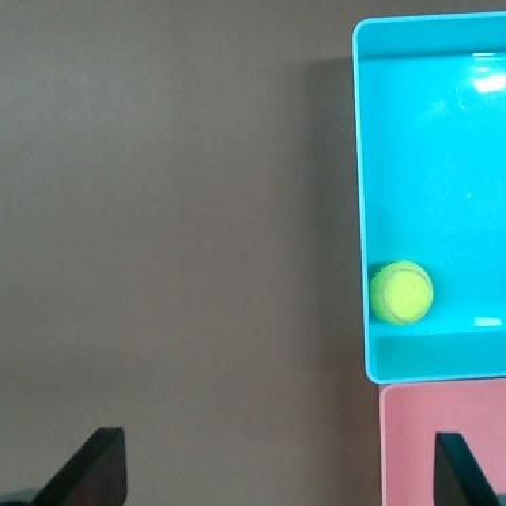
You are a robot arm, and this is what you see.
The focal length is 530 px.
(1) The distance from the gripper fingertips to the tennis ball is what? Reply in plain English.
Solution: The gap is 0.372m.
